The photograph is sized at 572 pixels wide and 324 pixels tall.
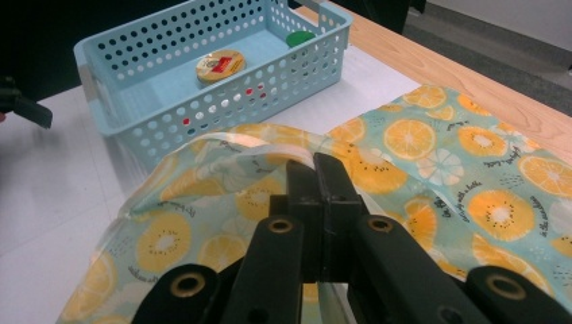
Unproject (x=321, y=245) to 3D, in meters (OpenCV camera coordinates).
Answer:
(0.010, 0.023, 0.082)

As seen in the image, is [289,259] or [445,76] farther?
[445,76]

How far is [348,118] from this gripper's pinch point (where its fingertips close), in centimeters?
25.8

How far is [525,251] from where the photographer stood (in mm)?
233

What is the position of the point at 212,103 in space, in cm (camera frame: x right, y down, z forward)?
(-7.5, -6.0, 30.1)

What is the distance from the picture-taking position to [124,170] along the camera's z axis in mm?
342

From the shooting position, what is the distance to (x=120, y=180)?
1.094 ft

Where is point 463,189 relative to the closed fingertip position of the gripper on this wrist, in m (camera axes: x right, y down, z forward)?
(0.157, 0.020, 0.160)

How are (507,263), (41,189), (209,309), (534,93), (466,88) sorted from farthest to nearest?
(534,93)
(466,88)
(41,189)
(507,263)
(209,309)

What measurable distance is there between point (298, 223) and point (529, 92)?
155.7cm

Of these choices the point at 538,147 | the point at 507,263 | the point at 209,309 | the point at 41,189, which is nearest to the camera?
the point at 209,309

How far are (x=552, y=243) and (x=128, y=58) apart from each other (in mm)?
519

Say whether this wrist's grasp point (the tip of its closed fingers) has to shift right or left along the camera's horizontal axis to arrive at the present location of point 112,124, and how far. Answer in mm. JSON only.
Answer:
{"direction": "left", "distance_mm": 178}

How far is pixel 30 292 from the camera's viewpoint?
10.40 inches

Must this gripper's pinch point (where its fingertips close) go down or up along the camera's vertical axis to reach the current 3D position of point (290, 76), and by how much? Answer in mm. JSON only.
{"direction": "up", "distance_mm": 104}

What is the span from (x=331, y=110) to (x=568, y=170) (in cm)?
23.3

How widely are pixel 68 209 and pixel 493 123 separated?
465 mm

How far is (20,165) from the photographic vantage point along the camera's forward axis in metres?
0.37

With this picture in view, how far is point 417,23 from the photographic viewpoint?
5.399 ft

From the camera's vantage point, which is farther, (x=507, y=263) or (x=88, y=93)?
(x=88, y=93)

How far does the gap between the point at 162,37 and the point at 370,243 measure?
45.6cm

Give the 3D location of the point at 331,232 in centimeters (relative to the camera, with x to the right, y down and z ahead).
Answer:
(1.2, 1.9, 8.0)

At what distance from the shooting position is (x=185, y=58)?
0.46 metres

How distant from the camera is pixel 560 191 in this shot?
0.25 m

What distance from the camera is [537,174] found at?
0.26 m

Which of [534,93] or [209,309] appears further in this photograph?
[534,93]
